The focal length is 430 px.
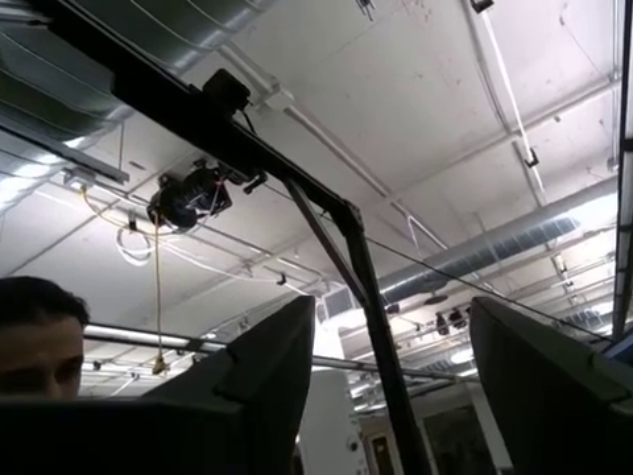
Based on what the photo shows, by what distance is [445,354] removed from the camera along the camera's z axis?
17.564ft

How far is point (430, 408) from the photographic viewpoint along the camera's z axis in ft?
17.217

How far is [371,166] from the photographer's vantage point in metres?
2.956

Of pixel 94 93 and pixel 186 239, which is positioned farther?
pixel 186 239

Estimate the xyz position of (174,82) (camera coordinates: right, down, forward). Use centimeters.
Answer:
(-18.6, -20.5, 58.3)

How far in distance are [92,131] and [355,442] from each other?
12.800ft

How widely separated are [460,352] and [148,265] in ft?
12.537

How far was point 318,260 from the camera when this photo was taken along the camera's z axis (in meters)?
3.841

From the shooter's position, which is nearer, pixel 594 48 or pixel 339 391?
pixel 594 48

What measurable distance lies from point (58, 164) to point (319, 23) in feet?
4.324

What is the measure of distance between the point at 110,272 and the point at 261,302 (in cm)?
143.1

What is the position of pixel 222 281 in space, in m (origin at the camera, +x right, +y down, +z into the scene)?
(-0.829, 0.394, 3.895)

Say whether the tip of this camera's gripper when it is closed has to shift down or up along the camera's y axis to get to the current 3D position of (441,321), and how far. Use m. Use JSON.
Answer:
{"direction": "down", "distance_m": 1.026}

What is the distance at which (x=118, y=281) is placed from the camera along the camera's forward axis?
11.835ft

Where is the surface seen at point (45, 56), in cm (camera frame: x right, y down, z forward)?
(-84.9, -57.1, 141.6)

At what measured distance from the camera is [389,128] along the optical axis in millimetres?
2677

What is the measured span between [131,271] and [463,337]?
3.890 m

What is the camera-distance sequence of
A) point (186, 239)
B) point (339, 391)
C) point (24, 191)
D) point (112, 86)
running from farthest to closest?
point (339, 391)
point (186, 239)
point (24, 191)
point (112, 86)

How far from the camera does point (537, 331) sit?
0.260ft

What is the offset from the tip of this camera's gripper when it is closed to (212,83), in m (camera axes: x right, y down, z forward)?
(-0.164, -0.235, 0.510)

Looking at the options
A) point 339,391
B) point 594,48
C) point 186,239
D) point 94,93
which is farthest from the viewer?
point 339,391

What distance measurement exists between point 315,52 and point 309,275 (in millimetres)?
2272

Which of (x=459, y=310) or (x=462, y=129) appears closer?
(x=462, y=129)

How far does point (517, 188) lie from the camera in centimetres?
339.3

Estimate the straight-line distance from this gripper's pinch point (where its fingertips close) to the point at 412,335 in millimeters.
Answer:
5624

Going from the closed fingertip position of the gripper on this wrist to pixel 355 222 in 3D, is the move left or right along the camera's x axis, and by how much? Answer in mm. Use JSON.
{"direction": "right", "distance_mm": 68}

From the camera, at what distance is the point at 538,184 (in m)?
3.345
